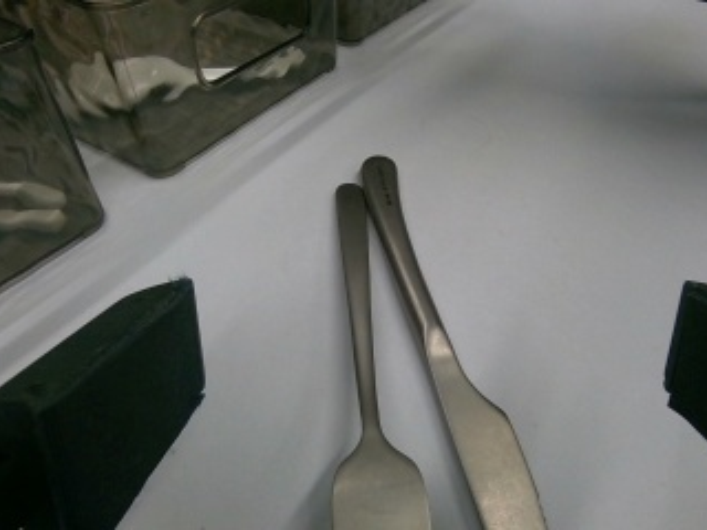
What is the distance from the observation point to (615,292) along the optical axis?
0.192 metres

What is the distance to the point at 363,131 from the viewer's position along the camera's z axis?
264 mm

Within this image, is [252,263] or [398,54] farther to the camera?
[398,54]

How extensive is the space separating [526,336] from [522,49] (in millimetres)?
254

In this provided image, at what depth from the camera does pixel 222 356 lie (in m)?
0.170

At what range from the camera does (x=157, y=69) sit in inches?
8.03

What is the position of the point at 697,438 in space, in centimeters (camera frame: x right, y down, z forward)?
(11.5, 5.8, 15.1)

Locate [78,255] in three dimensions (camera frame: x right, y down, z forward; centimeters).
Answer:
(-10.9, -0.4, 20.0)

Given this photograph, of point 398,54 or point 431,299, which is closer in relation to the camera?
point 431,299

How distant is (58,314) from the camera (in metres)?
0.180

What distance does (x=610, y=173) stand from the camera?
0.246 metres

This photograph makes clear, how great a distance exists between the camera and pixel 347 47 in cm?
33.3

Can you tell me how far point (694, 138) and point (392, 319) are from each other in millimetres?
233

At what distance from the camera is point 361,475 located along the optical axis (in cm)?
13.9

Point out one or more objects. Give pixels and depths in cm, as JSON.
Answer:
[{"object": "metal fork", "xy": [365, 365], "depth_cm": 16.4}]

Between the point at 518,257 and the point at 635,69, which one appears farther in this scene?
the point at 635,69

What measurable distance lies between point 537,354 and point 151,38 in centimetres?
19.3

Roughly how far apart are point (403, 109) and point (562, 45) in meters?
0.164
